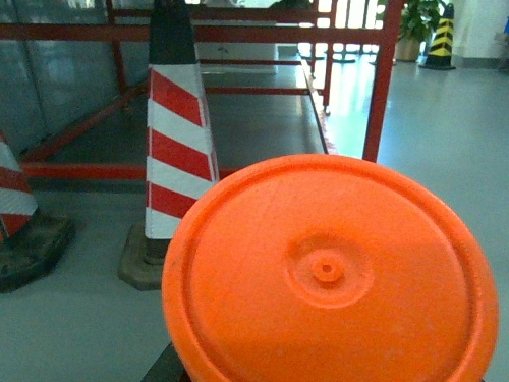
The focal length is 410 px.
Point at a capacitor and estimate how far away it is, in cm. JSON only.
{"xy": [328, 294], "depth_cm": 6.4}
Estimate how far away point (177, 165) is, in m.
1.006
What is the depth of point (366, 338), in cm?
6.2
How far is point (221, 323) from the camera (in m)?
0.062
